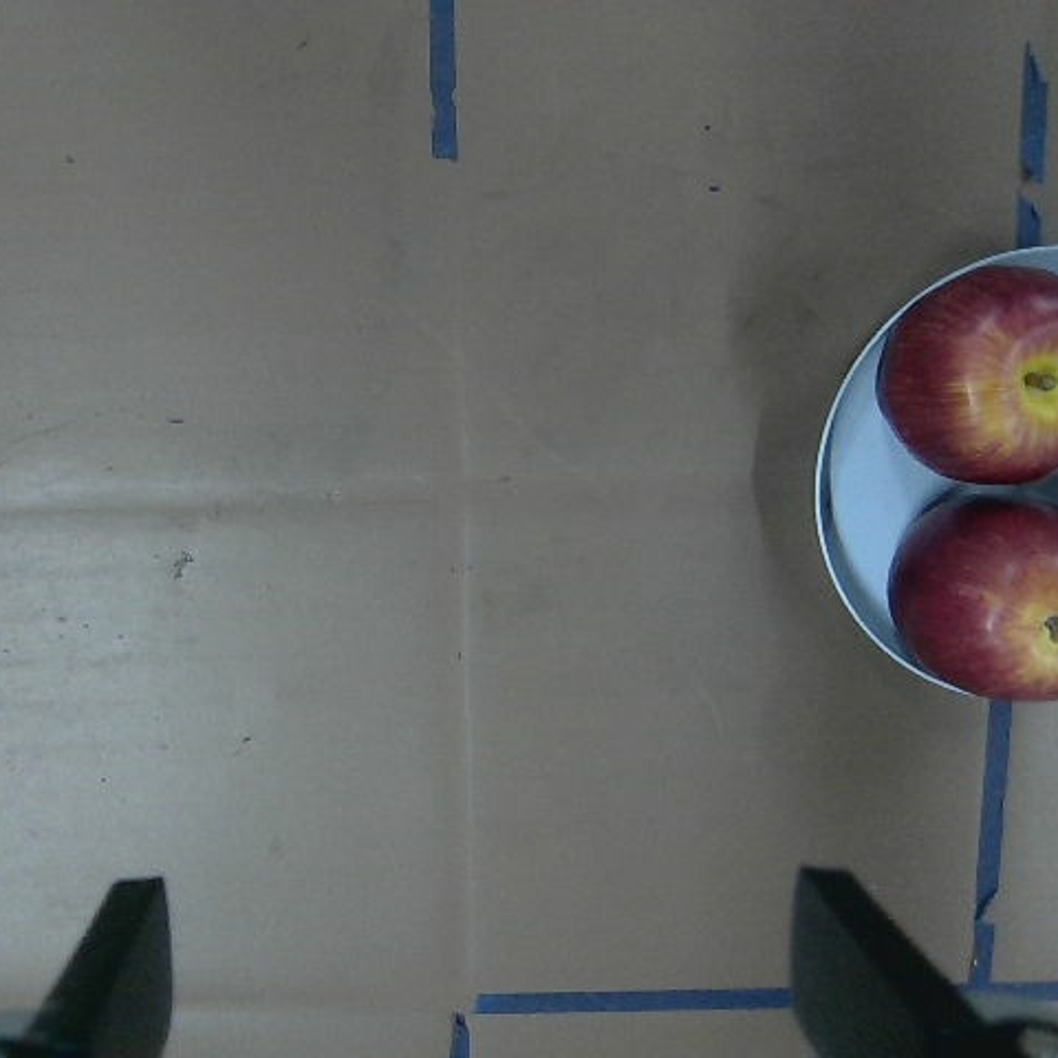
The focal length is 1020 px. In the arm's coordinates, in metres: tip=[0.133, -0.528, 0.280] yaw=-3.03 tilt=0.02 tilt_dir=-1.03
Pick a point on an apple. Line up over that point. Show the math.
Apple: at (990, 364)
Spot straight below the gripper: (438, 613)
Error right in the image ≈ 0.189 m
Error up in the image ≈ 0.094 m
Image right, in the arm's axes = (cos(yaw), sin(yaw)) = (cos(-3.03), sin(-3.03)) = (-0.994, -0.111)
Image up, in the arm's axes = (-sin(yaw), cos(yaw)) = (0.111, -0.994)
Move = error right · image right + error up · image up = 0.189 · (-0.994, -0.111) + 0.094 · (0.111, -0.994) = (-0.177, -0.114) m
Goal = tip + move = (0.133, -0.528) + (-0.177, -0.114) = (-0.044, -0.642) m
Length of the move = √((-0.177)² + (-0.114)²) = 0.211 m
Lined up already (within 0.02 m)? 0.211 ≥ 0.02, so no
